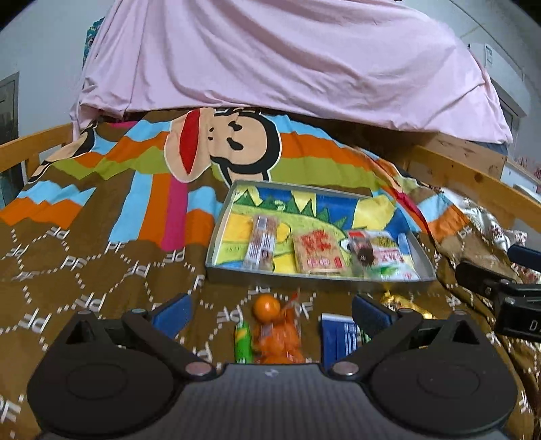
- Distance of the surface at column 265, row 101 relative to the surface at column 346, row 109 in centimetres?
- 24.1 centimeters.
- Give a pixel on the green tube, and its distance along the optical axis in centimetres.
- column 243, row 342, 23.9 centimeters
- Find a blue box. Give the pixel, then the depth in centimetres.
- column 334, row 335, 26.7 centimeters
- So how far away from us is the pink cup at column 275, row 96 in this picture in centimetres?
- No pink cup in view.
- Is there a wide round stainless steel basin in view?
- Nope.
